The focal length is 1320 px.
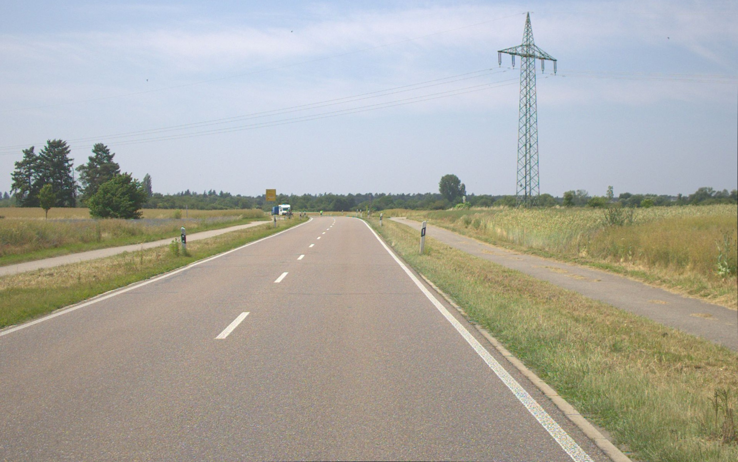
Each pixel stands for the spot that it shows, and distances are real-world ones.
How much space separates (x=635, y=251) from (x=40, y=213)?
25696 mm

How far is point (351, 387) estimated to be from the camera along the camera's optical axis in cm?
1110

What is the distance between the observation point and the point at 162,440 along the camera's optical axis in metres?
8.57

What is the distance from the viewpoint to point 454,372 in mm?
12292

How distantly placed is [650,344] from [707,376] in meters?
3.61

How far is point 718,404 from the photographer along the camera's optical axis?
10.1 meters

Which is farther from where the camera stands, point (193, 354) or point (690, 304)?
point (690, 304)

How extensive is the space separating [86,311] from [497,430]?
1160cm

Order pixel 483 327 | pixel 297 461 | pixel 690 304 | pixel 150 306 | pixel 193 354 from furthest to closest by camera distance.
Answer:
pixel 690 304 > pixel 150 306 > pixel 483 327 > pixel 193 354 > pixel 297 461

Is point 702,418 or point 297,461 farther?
point 702,418

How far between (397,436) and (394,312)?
10.3 m

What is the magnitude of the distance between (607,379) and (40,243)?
4162 cm

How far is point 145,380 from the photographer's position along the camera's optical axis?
11444mm

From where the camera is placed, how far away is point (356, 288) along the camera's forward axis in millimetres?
24677

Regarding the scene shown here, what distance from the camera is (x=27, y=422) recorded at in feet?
30.4

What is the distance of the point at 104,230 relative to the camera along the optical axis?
203 feet

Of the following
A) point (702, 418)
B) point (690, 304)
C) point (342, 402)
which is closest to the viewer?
point (702, 418)

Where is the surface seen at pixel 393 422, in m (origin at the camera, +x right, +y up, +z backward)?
(0.19, -1.39, -9.45)

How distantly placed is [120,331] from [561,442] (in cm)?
866

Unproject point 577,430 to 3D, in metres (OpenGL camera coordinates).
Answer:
(1.46, -1.40, -9.12)

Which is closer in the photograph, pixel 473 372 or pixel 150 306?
pixel 473 372

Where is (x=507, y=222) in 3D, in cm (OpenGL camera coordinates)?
(792, 19, -7407)

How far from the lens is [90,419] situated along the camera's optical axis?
367 inches
